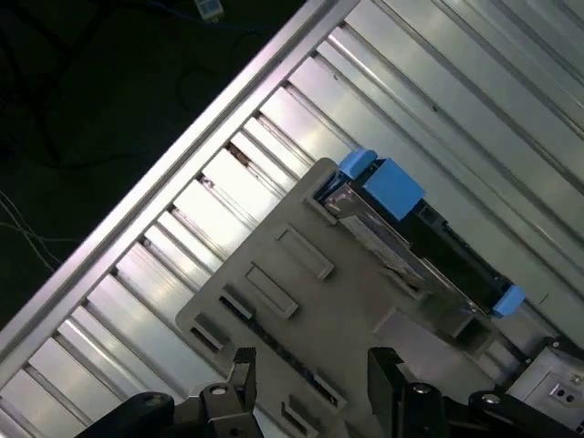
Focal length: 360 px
(1) Is it point (82, 224) or point (568, 273) that's closer to the camera? Format: JSON
Solution: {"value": "point (568, 273)"}
(2) Roughly how far is point (429, 367) from point (116, 346) in the actual scene in millimetres? Format: JSON
Solution: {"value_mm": 276}
(3) What's the z-distance of point (429, 367) from the camera in millimetres? Format: JSON
Solution: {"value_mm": 208}
(4) Depth to point (352, 404), please. In millimetres, please. Format: JSON
Solution: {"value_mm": 329}
(5) Say whether point (443, 172) is located less than 200 millimetres from the camera that shot this. Format: JSON
Solution: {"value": false}
(6) How far are point (112, 54) and point (443, 172) from each other in millimetres? Format: JSON
Solution: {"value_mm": 1187}
(7) What distance is point (112, 54) from the camera at in millimetres? Format: JSON
Solution: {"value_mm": 1152}
(8) What's the camera depth reading for point (116, 346) in millimetres? Format: JSON
Solution: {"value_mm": 336}
